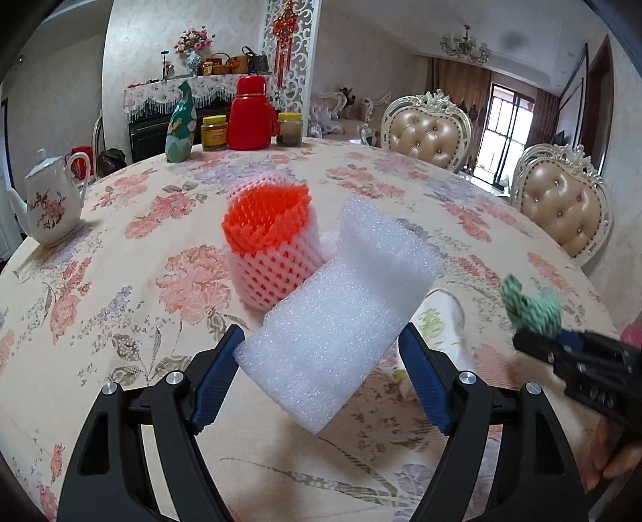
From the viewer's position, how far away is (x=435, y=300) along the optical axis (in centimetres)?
17.5

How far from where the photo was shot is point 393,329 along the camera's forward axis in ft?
0.341

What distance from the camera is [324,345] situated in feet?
0.320

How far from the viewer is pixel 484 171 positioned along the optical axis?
13.467 feet

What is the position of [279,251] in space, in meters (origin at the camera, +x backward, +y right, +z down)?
(-0.162, -0.029, -0.009)

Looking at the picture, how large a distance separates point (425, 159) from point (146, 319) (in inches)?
52.39

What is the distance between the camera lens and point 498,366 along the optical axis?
0.561 ft

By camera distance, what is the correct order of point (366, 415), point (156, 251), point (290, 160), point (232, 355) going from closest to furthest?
point (232, 355) < point (366, 415) < point (156, 251) < point (290, 160)

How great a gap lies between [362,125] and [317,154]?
2.979m

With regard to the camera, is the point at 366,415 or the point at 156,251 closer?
the point at 366,415

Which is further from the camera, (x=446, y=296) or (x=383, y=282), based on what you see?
(x=446, y=296)

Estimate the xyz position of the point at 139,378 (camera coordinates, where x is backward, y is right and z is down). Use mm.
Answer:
(-133, -139, 85)

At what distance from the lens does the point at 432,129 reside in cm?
107.6

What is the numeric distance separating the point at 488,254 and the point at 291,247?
0.324m

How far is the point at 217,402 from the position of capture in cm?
7.6

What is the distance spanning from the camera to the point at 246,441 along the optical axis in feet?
0.389

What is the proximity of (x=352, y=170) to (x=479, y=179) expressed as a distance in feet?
16.237

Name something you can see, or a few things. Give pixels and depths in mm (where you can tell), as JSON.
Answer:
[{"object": "floral table", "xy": [120, 281], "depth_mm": 206}, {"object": "white foam sheet", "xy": [333, 321], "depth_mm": 103}, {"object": "green bottle", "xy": [181, 129], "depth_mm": 518}, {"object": "white teapot", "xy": [48, 201]}, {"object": "red thermos", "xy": [251, 115], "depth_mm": 603}]
